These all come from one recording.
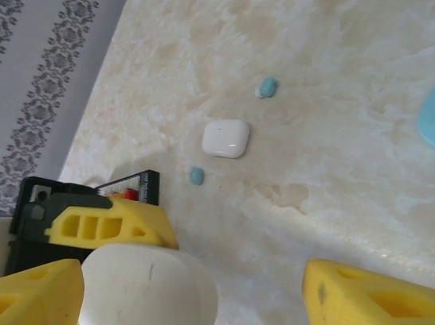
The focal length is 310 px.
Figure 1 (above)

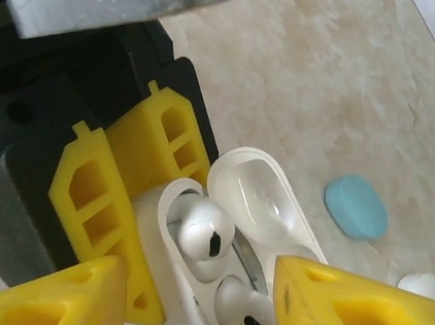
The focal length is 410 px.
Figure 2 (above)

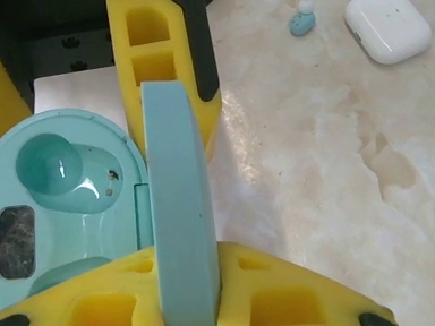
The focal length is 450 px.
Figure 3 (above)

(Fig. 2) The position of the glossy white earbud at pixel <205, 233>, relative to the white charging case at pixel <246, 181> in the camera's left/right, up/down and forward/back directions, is 1.2 centimetres to the left, 1.2 centimetres down and 1.1 centimetres back.
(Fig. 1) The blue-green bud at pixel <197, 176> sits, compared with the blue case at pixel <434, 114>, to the left in the photo.
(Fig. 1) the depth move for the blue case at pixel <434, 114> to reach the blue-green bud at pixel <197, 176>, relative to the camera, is farther
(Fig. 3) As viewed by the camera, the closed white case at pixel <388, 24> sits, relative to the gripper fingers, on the right.
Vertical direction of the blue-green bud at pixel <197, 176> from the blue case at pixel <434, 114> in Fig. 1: down
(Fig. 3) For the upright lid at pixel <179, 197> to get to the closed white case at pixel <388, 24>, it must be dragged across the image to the right.
